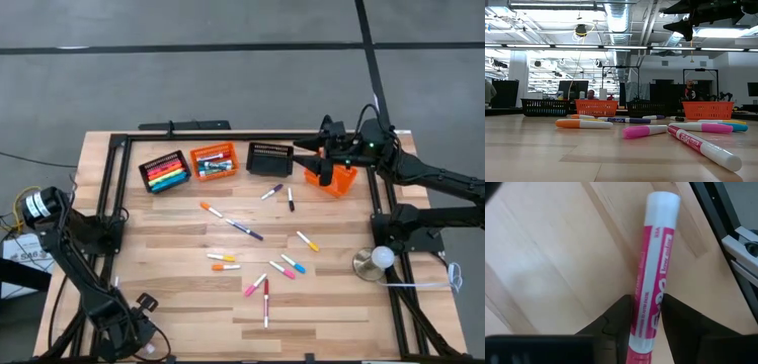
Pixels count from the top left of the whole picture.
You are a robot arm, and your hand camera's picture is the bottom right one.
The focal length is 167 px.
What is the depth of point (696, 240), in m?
0.107
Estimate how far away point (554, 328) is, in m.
0.098
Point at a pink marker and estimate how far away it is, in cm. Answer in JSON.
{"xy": [654, 272], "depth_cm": 8.9}
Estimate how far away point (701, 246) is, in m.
0.109
